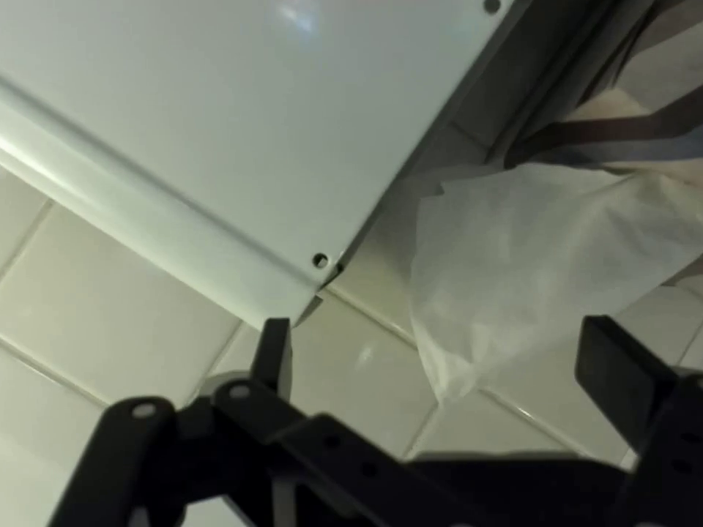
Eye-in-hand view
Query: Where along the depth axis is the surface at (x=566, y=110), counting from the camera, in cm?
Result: Estimated at 19.5 cm.
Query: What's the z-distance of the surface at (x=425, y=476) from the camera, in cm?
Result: About 8.5 cm from the camera.
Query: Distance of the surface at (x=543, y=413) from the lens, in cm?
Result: Estimated at 29.3 cm.
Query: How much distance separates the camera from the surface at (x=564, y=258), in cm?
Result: 20.0 cm, roughly.
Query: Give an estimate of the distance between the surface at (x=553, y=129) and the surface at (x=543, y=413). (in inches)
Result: Looks like 6.3 in.
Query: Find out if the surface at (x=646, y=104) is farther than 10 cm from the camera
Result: Yes.
